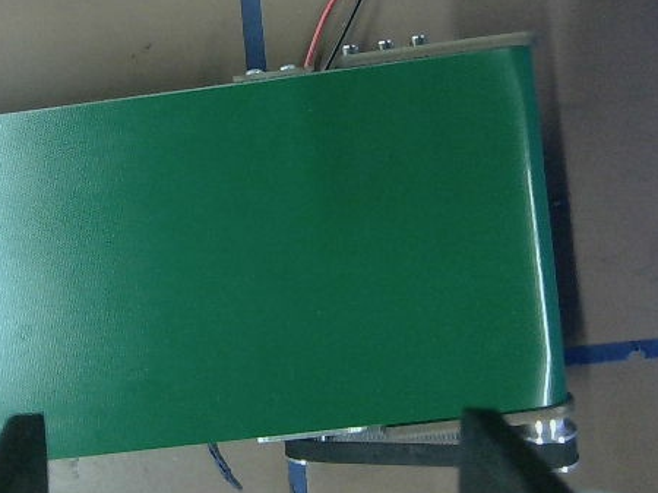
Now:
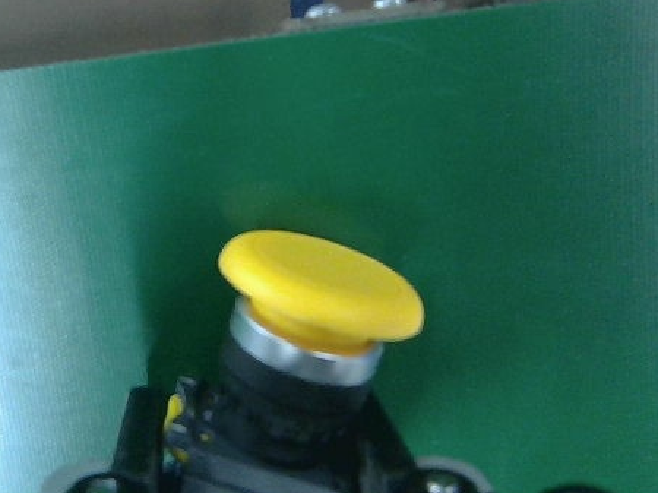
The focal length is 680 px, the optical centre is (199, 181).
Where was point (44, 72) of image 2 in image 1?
[112, 103]
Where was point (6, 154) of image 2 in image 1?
[91, 145]
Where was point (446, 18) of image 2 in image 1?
[312, 75]
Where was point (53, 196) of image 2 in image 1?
[114, 167]
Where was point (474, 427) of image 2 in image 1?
[339, 292]
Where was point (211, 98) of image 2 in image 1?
[196, 116]
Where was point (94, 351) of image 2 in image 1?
[134, 252]
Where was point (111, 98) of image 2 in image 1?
[145, 116]
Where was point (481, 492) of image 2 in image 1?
on the gripper
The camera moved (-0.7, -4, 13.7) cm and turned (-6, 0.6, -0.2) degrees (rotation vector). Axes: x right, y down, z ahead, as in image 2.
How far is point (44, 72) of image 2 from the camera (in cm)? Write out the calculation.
In image 1: (112, 103)
Lens distortion: small
Without the rotation = (112, 103) rotated by (6, -0.6, 0.2) degrees = (104, 29)
Parallax in x = 104 - 44 = 60 px
Pixels from centre = 104 - 199 = -95 px
Depth = (focal length · move right - pixels from centre · move ahead) / parallax = (680 · (-0.7) - (-95) · 13.7) / 60 = (-476 - (-1301.5)) / 60 = 825.5 / 60 = 13.8 cm
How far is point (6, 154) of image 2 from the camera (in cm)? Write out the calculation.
In image 1: (91, 145)
Lens distortion: small
Without the rotation = (91, 145) rotated by (6, -0.6, 0.2) degrees = (83, 72)
Parallax in y = 72 - 154 = -82 px
Pixels from centre = 72 - 181 = -109 px
Depth = (focal length · move down - pixels from centre · move ahead) / parallax = (680 · (-4) - (-109) · 13.7) / (-82) = (-2720 - (-1493.3)) / (-82) = -1226.7 / (-82) = 15.0 cm
